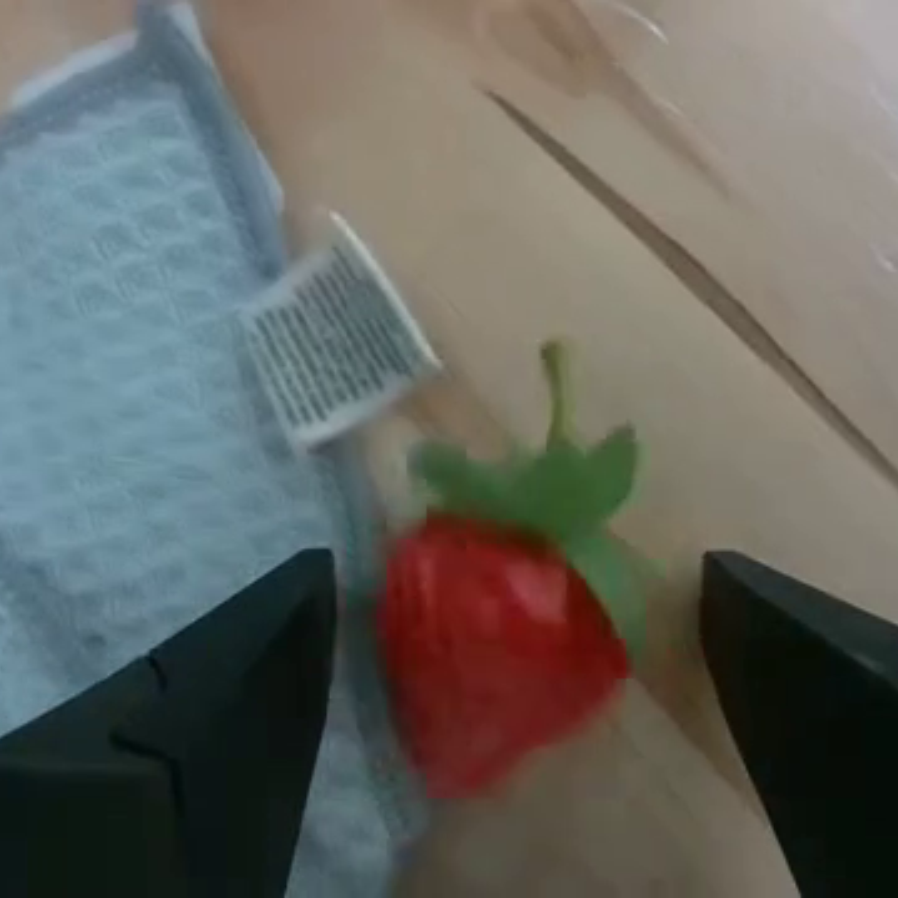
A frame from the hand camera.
Calling sorted(objects, key=lambda o: o.y) on pixel coordinates with y pointing down, which is last, the red strawberry located at <502, 644> or the small white label located at <342, 350>? Format: JSON
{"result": "the red strawberry"}
Pushing the small white label located at <342, 350> in a straight line until it touches the red strawberry located at <502, 644>: which way does the small white label located at <342, 350> travel in the camera's view, right or left? Format: JSON
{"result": "right"}
